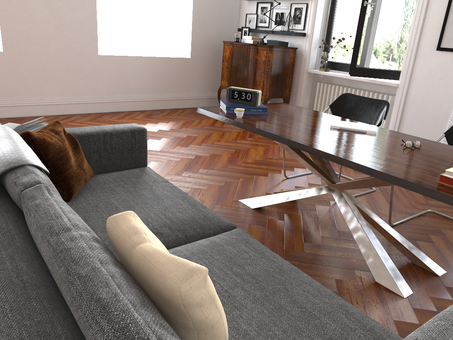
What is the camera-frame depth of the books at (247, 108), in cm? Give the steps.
Edges: (220, 105), (268, 108)
Actual size across the view: about 39.5 cm
Apparent size = sqrt((268 - 220)^2 + (108 - 105)^2) = 48 px
Focal length: about 390 px
Depth = focal length * actual size / apparent size = 390 * 39.5 / 48 = 320.9 cm
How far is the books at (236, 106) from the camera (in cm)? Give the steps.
Edges: (220, 104), (268, 108)
Actual size across the view: about 39.4 cm
Apparent size = sqrt((268 - 220)^2 + (108 - 104)^2) = 48 px
Depth = focal length * actual size / apparent size = 390 * 39.4 / 48 = 320.1 cm
